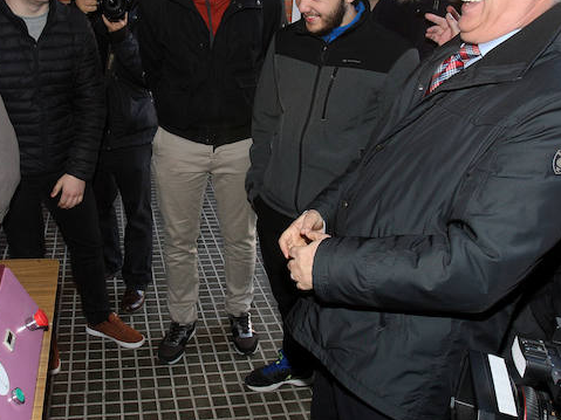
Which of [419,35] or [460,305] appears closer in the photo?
[460,305]

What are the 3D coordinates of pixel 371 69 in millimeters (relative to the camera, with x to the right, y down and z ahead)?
(283, -446, 1884)

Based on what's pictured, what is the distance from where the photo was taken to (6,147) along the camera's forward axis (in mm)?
1715

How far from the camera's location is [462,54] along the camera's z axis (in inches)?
53.4

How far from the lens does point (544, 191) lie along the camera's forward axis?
108 centimetres

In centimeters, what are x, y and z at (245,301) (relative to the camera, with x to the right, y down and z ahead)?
(-16, 39, 260)

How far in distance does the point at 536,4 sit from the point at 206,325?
6.70ft

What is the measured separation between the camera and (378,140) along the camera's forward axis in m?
1.37

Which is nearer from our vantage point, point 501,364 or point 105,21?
point 501,364

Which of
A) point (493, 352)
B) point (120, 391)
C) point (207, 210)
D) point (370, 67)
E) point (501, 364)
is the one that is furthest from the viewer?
point (207, 210)

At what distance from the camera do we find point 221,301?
2994 millimetres

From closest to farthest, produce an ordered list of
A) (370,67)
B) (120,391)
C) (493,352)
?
(493,352), (370,67), (120,391)

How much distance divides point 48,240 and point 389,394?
264 cm

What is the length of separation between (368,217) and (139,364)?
5.13 ft

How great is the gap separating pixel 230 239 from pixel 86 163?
0.71 metres

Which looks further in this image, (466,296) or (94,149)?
(94,149)

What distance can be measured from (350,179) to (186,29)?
1066 millimetres

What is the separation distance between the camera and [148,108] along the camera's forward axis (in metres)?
2.61

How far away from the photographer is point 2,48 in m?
1.84

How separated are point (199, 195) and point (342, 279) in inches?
53.3

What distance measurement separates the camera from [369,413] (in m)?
1.37

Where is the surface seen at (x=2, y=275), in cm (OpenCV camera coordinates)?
(-66, 16, 135)

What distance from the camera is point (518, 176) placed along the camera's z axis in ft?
3.55
